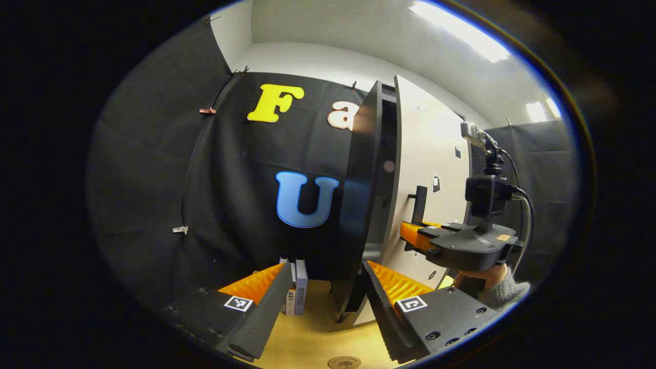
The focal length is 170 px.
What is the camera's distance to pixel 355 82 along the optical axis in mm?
929

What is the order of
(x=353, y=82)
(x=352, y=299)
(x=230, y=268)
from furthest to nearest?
1. (x=353, y=82)
2. (x=230, y=268)
3. (x=352, y=299)

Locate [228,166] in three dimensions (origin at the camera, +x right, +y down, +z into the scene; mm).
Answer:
(-487, -117, 711)

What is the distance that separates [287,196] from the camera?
77.4cm

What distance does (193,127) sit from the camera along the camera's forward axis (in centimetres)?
61.1

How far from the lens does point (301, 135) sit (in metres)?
0.805

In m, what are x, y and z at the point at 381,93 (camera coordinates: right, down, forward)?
(0.164, -0.317, 0.393)

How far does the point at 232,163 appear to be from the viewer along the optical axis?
717mm

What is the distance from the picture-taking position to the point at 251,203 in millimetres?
741

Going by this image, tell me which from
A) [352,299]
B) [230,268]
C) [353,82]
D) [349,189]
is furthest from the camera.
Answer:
[353,82]

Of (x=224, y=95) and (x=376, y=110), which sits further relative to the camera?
(x=224, y=95)

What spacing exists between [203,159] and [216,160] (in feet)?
0.261

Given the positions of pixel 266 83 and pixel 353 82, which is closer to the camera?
pixel 266 83

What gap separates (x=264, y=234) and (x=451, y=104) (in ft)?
6.924

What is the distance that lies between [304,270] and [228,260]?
0.551 meters

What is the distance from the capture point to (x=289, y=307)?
41.0 cm

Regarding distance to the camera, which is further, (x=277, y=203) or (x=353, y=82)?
(x=353, y=82)

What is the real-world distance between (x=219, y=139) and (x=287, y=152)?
15.30 inches

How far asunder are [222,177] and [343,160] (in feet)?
2.087

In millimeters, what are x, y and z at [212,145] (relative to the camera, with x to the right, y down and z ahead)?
(-591, -251, 686)

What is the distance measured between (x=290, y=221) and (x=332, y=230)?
8.69 inches

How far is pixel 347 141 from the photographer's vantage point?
0.860 m

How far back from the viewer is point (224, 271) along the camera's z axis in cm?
71.1
